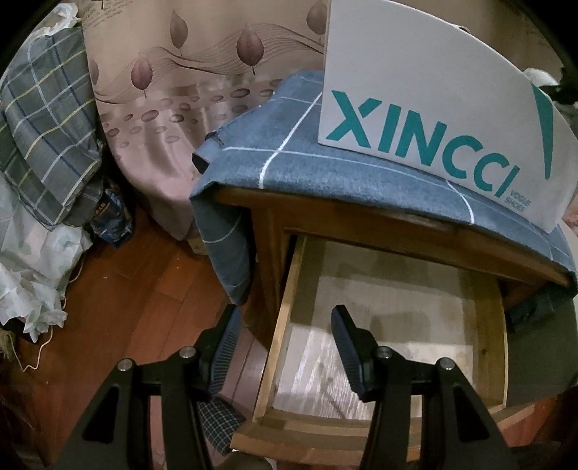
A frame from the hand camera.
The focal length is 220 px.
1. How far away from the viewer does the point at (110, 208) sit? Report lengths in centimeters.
57.6
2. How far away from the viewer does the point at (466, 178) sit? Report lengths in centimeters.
12.4
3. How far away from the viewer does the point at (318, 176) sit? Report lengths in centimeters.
11.3
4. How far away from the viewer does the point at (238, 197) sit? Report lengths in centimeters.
14.4
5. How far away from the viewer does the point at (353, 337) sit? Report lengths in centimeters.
8.8
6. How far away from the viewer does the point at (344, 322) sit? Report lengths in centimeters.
10.1
